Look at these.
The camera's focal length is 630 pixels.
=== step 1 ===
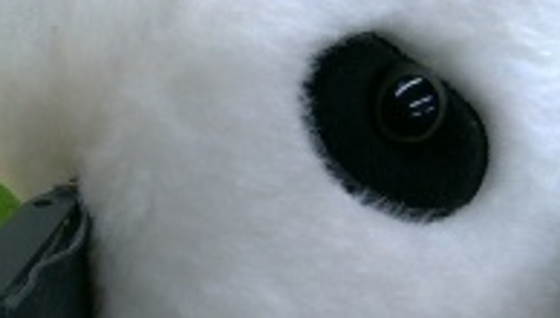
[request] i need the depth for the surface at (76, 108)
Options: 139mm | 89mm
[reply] 89mm
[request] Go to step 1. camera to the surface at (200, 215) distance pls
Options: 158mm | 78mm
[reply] 78mm
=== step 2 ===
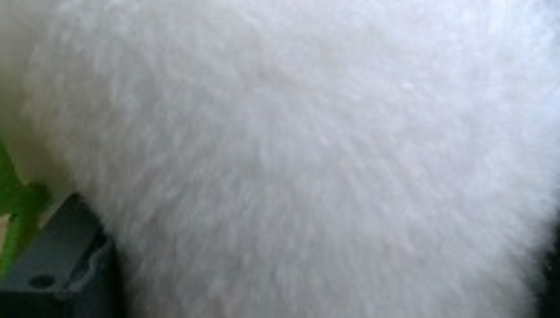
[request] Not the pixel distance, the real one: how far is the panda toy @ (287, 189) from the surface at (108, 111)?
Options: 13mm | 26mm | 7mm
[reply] 26mm
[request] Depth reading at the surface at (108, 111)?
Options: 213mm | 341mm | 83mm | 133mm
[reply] 83mm
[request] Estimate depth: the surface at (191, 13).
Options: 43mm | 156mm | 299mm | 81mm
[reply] 81mm
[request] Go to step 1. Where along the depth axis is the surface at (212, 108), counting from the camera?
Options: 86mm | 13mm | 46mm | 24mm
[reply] 86mm
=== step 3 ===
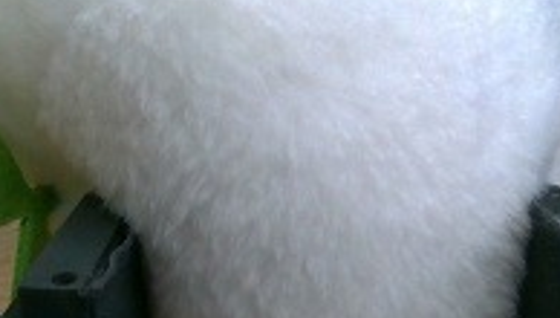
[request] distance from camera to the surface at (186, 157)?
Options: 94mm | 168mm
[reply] 94mm
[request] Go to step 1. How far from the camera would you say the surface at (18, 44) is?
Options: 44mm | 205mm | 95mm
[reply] 95mm
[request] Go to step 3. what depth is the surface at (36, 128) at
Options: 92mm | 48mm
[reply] 92mm
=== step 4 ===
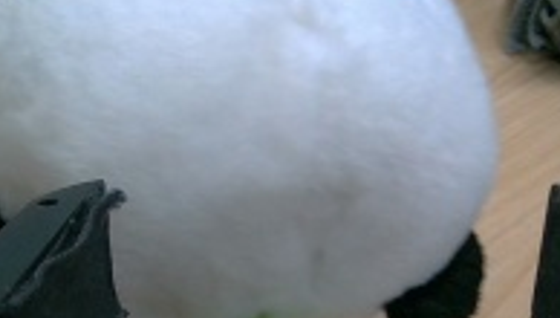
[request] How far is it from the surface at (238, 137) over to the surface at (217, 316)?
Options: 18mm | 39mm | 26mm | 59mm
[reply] 39mm
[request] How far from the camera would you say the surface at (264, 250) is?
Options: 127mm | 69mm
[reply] 127mm
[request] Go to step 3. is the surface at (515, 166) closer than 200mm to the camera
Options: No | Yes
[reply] Yes
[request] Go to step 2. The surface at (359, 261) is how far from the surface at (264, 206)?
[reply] 14mm.
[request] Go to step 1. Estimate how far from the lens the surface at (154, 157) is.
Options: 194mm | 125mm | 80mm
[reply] 80mm
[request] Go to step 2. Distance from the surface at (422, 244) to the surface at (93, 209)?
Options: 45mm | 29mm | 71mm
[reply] 45mm
